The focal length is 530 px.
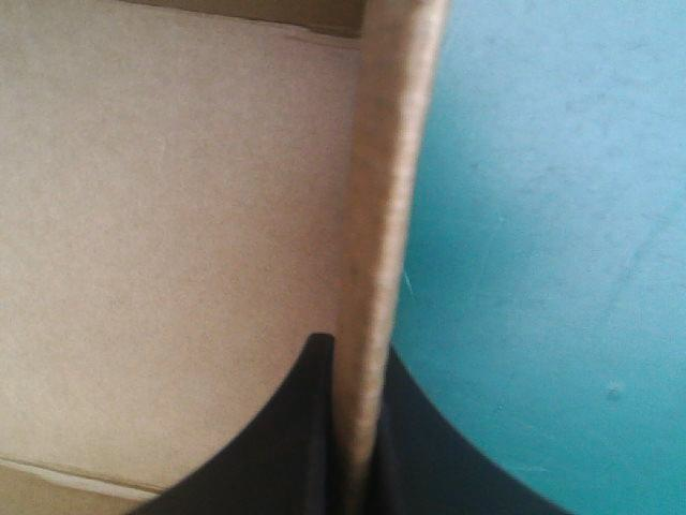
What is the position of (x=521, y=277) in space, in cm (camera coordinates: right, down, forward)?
(5.7, 1.4, 16.9)

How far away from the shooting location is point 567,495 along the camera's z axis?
184 mm

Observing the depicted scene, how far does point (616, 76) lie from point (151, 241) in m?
0.150

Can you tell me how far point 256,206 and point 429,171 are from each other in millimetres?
55

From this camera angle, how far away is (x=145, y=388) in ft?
0.628

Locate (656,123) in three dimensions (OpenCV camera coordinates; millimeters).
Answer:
(90, -31, 152)

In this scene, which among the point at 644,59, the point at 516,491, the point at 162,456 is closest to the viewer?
the point at 516,491

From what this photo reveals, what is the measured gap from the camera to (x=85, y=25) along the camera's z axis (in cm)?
16.0

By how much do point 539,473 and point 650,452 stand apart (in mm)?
36

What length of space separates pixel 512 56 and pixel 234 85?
0.269 ft

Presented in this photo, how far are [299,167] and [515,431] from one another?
0.377ft

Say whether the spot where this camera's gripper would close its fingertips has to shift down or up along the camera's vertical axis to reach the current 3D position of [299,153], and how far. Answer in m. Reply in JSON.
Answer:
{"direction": "up", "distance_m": 0.056}

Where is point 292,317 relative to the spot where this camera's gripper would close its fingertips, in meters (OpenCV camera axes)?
(-0.018, -0.004, 0.055)

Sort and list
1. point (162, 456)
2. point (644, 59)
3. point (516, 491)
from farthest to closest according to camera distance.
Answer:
point (162, 456) → point (644, 59) → point (516, 491)

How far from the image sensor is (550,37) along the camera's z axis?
151mm

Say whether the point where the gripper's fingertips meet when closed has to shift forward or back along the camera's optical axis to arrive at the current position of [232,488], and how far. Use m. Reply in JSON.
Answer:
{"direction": "back", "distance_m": 0.059}

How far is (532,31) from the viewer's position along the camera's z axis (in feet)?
0.498

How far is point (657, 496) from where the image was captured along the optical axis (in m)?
0.179

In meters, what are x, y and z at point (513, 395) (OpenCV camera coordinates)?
(0.058, 0.055, 0.179)

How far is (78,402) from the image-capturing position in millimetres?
197

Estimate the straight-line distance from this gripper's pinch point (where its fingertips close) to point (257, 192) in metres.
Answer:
0.069

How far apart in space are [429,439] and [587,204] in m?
0.110

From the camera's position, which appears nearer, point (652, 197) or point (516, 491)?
point (516, 491)

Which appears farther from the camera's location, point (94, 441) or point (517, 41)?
point (94, 441)

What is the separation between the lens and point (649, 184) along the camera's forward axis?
156 millimetres

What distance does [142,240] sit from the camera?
0.176 meters

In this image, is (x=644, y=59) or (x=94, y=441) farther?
(x=94, y=441)
